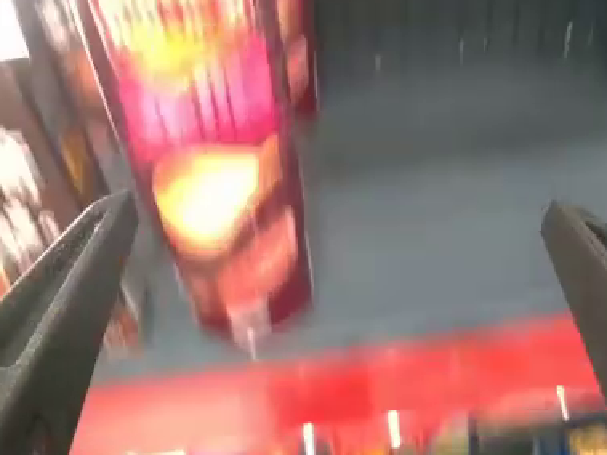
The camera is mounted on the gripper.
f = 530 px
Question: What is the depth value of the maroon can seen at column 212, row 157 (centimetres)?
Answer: 20.1cm.

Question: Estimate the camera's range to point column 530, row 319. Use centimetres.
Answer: 24.7cm.

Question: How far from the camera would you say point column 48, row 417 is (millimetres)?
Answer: 78mm.

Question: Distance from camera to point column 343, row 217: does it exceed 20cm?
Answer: Yes.

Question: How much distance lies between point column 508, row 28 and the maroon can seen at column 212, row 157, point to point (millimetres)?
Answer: 370mm.

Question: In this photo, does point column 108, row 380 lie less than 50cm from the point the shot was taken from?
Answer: Yes.

